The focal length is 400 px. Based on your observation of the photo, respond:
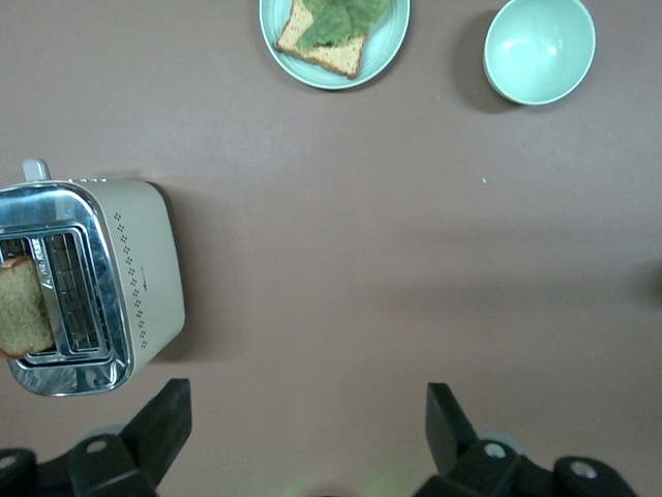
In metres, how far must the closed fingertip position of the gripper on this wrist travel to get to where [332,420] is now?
0.540

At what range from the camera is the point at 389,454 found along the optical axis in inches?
26.25

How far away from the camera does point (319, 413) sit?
658mm

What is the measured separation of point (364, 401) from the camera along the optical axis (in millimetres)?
651

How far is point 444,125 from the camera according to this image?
0.568 m

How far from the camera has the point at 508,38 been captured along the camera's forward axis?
52.8 cm

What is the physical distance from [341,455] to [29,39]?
0.789 meters

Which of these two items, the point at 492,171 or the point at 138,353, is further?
the point at 492,171

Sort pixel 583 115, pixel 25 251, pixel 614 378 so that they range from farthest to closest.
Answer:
pixel 614 378 → pixel 583 115 → pixel 25 251

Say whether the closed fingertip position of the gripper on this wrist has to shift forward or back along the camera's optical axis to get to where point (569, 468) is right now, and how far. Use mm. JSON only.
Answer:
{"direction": "back", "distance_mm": 68}

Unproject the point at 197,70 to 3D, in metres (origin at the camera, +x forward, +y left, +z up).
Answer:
(0.567, 0.195, 0.259)

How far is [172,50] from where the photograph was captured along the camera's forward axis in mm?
563

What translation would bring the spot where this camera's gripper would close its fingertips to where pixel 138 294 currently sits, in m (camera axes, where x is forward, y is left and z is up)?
(0.322, 0.229, 0.012)

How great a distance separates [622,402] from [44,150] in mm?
976

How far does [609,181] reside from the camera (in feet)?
1.878

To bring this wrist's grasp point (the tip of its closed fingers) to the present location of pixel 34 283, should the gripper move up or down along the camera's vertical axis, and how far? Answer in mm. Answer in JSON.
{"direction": "up", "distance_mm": 28}

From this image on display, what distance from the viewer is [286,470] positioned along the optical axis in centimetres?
68.0

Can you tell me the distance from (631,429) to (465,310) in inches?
13.38

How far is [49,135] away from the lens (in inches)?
23.28

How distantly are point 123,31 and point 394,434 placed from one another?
736 mm

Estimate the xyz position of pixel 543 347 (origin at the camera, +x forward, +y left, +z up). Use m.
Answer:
(0.622, -0.327, -0.147)

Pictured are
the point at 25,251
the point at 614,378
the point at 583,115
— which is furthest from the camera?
the point at 614,378

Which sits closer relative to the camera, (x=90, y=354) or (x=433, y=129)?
(x=90, y=354)

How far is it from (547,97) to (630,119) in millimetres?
140

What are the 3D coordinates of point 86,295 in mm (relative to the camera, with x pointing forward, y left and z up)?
(462, 288, -50)

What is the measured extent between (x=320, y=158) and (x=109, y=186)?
278 millimetres

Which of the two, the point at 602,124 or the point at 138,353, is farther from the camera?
the point at 602,124
